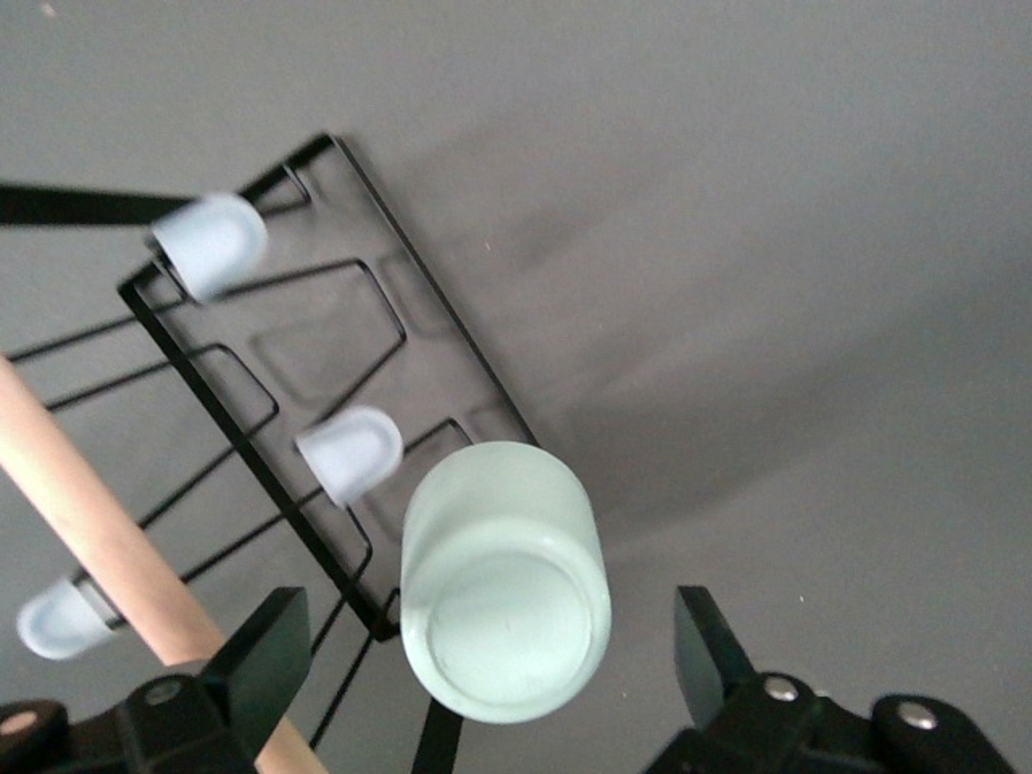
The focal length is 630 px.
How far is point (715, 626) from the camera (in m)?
0.126
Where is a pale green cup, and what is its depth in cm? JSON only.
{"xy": [507, 581], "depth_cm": 15.9}
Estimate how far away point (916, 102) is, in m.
0.278
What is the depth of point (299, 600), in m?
0.146
